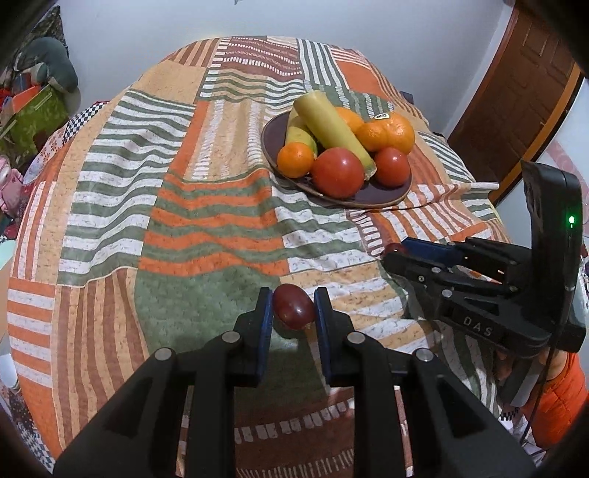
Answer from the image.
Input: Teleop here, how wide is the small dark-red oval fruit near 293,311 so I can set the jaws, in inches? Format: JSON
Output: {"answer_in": 1.0}
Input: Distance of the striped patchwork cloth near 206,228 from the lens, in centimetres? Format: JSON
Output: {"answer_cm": 18.1}
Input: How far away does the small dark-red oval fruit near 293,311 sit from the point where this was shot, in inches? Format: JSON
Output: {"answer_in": 4.4}
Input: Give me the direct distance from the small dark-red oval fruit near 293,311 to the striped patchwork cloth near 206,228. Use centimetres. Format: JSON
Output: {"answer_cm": 11.0}
